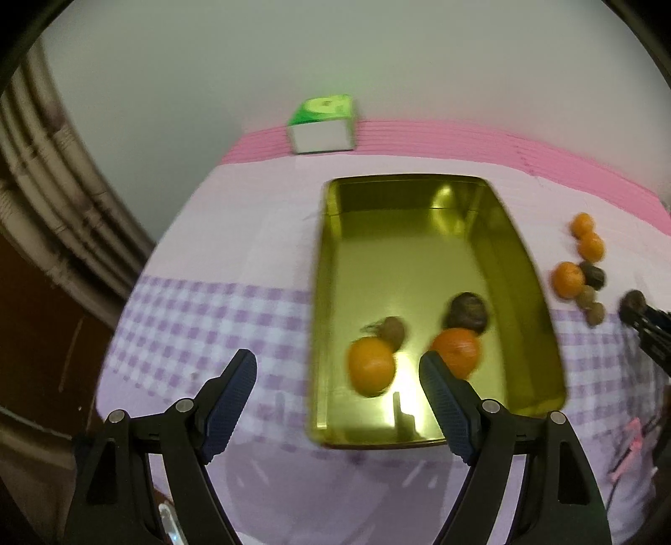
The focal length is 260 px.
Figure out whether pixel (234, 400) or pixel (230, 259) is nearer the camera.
pixel (234, 400)
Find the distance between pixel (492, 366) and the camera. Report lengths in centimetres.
17.2
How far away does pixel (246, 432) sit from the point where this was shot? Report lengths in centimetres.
16.9
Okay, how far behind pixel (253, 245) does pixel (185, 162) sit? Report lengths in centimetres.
28.3
